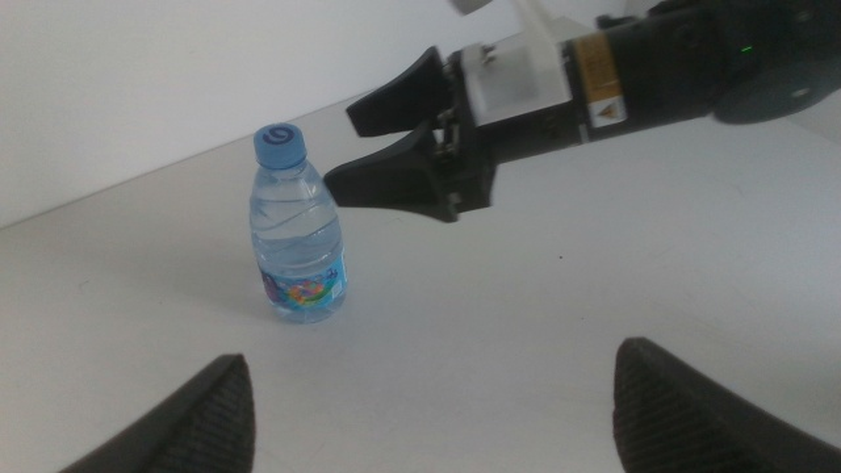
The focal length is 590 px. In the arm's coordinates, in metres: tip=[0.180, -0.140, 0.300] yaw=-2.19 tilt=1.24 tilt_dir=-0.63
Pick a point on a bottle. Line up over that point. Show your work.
Bottle: pixel (296, 237)
Where the gripper would land: below the picture
Gap right in the picture ≈ -0.088 m
Gap up in the picture ≈ 0.248 m
Picture right, in the arm's axes = (cos(yaw), sin(yaw)) = (cos(-2.19), sin(-2.19)) = (-0.580, -0.814)
Picture up, in the arm's axes = (-sin(yaw), cos(yaw)) = (0.814, -0.580)
Move = gap right × picture right + gap up × picture up = -0.088 × (-0.580, -0.814) + 0.248 × (0.814, -0.580) = (0.253, -0.072) m
Target = tip + move = (0.180, -0.140) + (0.253, -0.072) = (0.433, -0.212) m
Length of the move = √(0.253² + (-0.072)²) = 0.263 m
Already lined up (within 0.02 m)? 0.263 ≥ 0.02, so no
